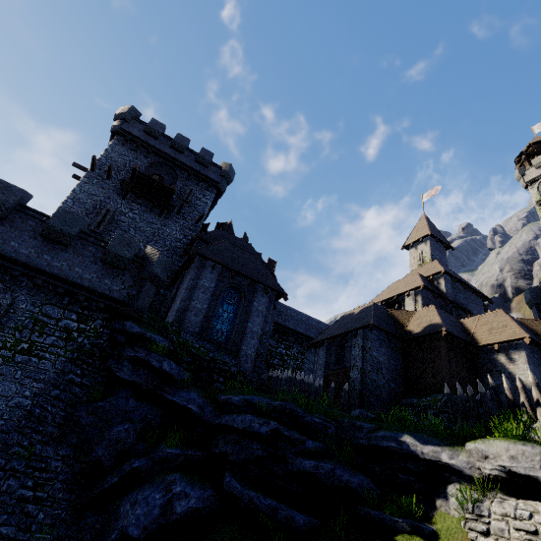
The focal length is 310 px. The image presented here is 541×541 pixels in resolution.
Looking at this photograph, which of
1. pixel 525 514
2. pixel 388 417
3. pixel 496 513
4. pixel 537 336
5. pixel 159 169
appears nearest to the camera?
pixel 525 514

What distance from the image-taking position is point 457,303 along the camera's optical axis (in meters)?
28.5

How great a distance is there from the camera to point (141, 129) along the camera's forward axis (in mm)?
28074

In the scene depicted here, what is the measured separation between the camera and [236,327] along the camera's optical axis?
1982 centimetres

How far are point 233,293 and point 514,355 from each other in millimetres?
17328

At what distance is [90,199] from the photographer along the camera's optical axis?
2394cm

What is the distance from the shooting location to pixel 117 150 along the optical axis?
87.5 ft

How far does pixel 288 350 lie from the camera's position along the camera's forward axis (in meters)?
35.7

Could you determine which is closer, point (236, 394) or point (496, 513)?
point (496, 513)

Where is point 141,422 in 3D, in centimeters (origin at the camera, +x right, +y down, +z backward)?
(-582, 679, -1454)

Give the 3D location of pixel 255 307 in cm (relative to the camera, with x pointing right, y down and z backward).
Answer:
(-100, 237, -2078)

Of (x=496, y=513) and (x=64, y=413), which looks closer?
(x=496, y=513)

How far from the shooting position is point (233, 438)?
13.7 m

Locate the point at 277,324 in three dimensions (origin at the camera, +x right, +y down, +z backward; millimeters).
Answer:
(821, 5952, -35761)

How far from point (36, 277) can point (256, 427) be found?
12533 millimetres

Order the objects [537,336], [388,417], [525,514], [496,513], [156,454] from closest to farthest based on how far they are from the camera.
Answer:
[525,514]
[496,513]
[156,454]
[388,417]
[537,336]

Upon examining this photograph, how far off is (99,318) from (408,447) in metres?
15.1

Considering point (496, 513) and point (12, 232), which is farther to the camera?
point (12, 232)

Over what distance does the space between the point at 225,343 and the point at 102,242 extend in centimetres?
914

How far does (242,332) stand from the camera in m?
19.9

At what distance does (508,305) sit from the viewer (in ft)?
251

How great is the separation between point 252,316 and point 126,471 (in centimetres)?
1013

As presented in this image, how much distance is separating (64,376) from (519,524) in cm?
1740
